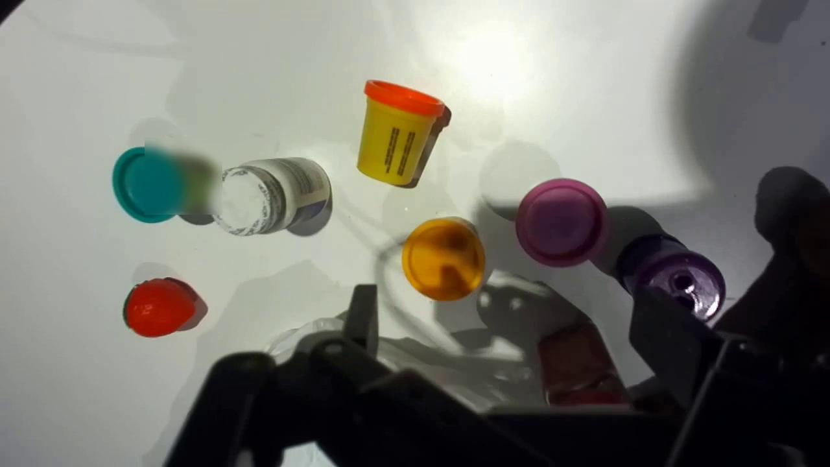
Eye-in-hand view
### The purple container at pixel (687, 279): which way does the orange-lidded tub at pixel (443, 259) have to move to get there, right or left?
Right.

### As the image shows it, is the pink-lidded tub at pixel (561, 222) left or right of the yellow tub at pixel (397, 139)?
Right.

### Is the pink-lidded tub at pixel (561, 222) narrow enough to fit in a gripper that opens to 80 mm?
Yes.

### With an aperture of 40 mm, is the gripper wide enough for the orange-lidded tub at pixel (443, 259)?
No.

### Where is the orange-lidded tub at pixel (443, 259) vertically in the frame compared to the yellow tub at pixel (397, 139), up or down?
Down.

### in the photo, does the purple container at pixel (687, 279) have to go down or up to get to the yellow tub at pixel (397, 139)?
Up.

